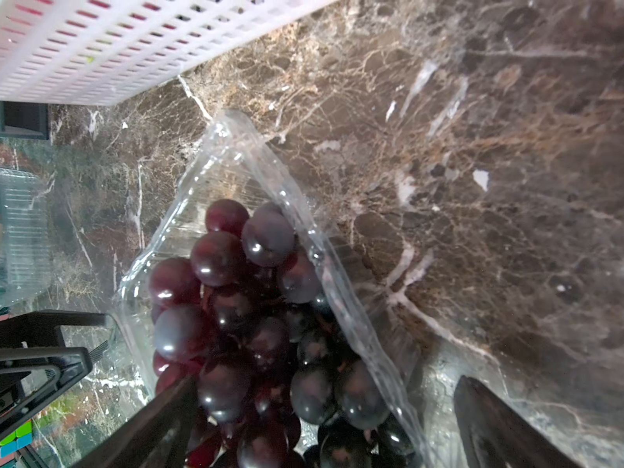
Question: Say someone nudges the white basket at pixel 52,51 straight away from the middle of the picture. Would it slide left or right?
Answer: left

Question: In a horizontally flipped, selfie-style version of this photo, is the white basket at pixel 52,51 on the left or right?
Answer: right

